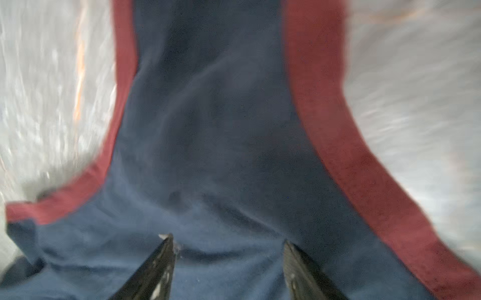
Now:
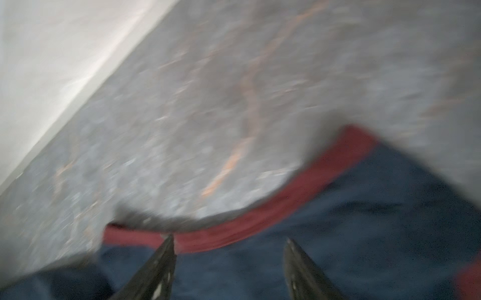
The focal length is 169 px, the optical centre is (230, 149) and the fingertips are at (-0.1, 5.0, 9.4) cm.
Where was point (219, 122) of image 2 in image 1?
[48, 8]
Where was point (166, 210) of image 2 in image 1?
[55, 156]
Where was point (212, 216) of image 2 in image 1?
[93, 143]
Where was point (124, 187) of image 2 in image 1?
[15, 145]
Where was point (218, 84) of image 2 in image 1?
out of view
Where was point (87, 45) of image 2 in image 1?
out of view
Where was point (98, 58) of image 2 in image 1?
out of view
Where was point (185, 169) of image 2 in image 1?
[49, 95]
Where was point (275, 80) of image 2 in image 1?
out of view
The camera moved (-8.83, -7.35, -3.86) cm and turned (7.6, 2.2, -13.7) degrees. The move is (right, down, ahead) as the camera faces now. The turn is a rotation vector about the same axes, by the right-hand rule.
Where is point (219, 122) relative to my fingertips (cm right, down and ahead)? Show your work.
Same point in image 1: (48, 8)
Lens distortion: small
Corrected for the turn = (48, 8) rotated by (-7.6, -2.2, 13.7) degrees = (88, 3)
Parallax in x = 88 - 219 = -131 px
Pixels from centre = 88 - 230 = -142 px
Depth = (focal length · move right - pixels from centre · move ahead) / parallax = (169 · (-8.83) - (-142) · (-3.86)) / (-131) = (-1492.27 - 548.12) / (-131) = -2040.39 / (-131) = 15.6 cm
Right of the camera = (x - centre x) · depth / focal length = (219 - 230) · 15.6 / 169 = -1.0 cm
Down from the camera = (y - centre y) · depth / focal length = (122 - 149) · 15.6 / 169 = -2.5 cm
From the fingertips = (right, down, depth) - fingertips = (-1.0, -2.5, 15.6) - (-0.1, 5.0, 9.4) = (-0.9, -7.5, 6.2) cm
Would the fingertips close on that exact spot? no
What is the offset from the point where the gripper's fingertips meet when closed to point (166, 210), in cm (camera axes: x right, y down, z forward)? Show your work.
Same point in image 1: (55, 156)
Lens distortion: small
Corrected for the turn = (55, 156) rotated by (-7.6, -2.2, 13.7) degrees = (42, 135)
Parallax in x = 42 - 166 = -124 px
Pixels from centre = 42 - 230 = -188 px
Depth = (focal length · move right - pixels from centre · move ahead) / parallax = (169 · (-8.83) - (-188) · (-3.86)) / (-124) = (-1492.27 - 725.68) / (-124) = -2217.95 / (-124) = 17.9 cm
Right of the camera ≈ -6.8 cm
Down from the camera ≈ 6.0 cm
From the fingertips = (right, down, depth) - fingertips = (-6.8, 6.0, 17.9) - (-0.1, 5.0, 9.4) = (-6.7, 1.0, 8.5) cm
Would the fingertips close on that exact spot? no
